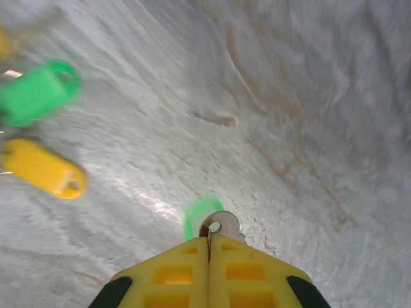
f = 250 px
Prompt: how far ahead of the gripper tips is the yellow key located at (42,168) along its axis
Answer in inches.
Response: About 2.2 inches.

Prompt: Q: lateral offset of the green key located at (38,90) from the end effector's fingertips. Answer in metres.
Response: For the green key located at (38,90): 0.091 metres to the left.

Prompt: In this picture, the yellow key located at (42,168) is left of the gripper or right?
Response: Left.

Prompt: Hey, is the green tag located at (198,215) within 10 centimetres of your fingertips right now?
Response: Yes

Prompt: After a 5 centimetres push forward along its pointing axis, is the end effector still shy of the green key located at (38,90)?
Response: Yes

